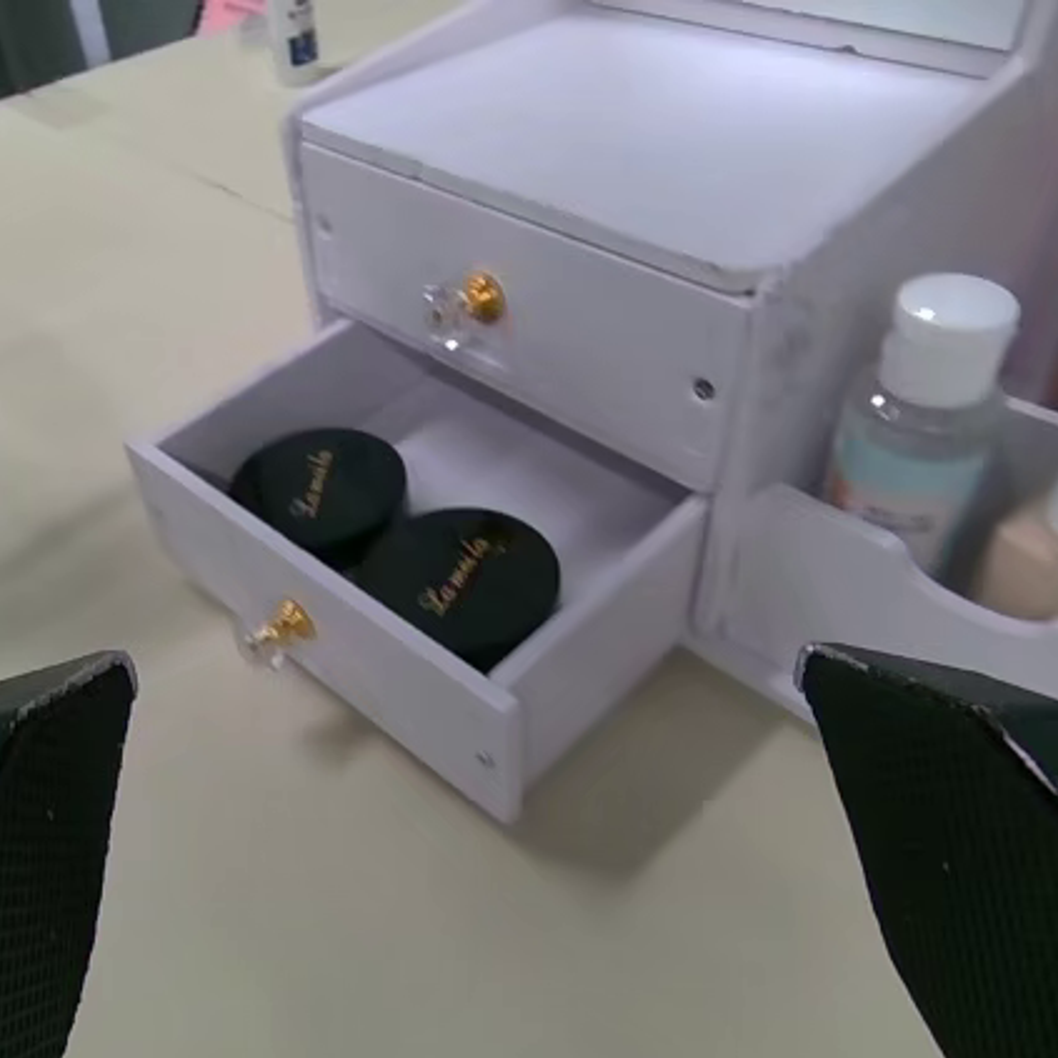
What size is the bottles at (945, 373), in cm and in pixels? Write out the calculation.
Physical size: about 5.6 cm
Endpoints: (877, 523), (987, 282)
Apparent size = sqrt((987 - 877)^2 + (523 - 282)^2) = 265 px
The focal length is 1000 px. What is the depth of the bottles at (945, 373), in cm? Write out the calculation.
Depth = focal length * physical size / apparent size = 1000 * 5.6 / 265 = 21.1 cm
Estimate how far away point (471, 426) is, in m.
0.345
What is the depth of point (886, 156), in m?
0.240
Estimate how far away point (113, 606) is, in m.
0.326
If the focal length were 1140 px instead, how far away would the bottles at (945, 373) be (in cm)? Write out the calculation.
Depth = focal length * physical size / apparent size = 1140 * 5.6 / 265 = 24.1 cm
